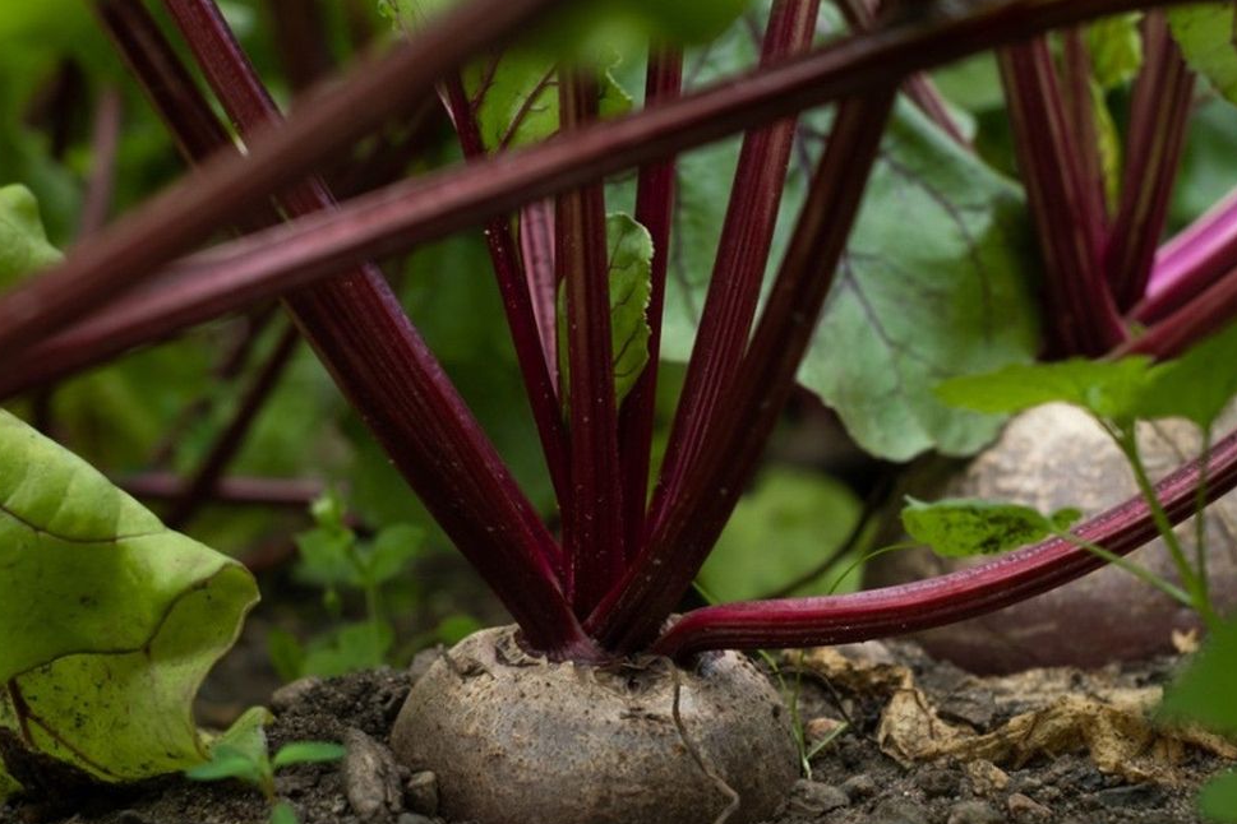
Query: How far is the beet root seen at (1097, 482) from me, looking through this camera?
Result: 19.0 inches or so.
Query: How far is the purple stalk seen at (502, 188) from me, looking through this camera?
Result: 12.0 inches or so.
Query: How far is the spot at (69, 524) from me, looking through this camera?
Result: 14.5 inches or so.
